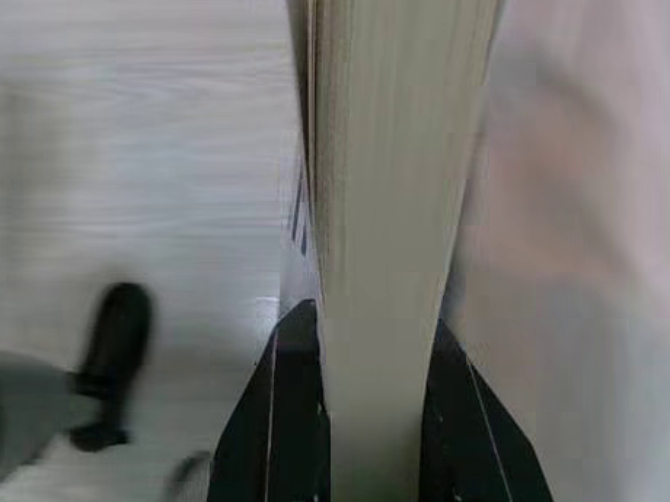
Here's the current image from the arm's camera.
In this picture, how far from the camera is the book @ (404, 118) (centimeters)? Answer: 6.3 cm
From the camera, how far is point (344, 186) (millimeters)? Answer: 64 mm
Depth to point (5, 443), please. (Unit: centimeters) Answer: 37.5 cm
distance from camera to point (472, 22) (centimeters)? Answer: 6.1 cm
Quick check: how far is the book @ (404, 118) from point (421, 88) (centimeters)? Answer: 0.4 cm
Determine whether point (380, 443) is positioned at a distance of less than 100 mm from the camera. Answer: Yep
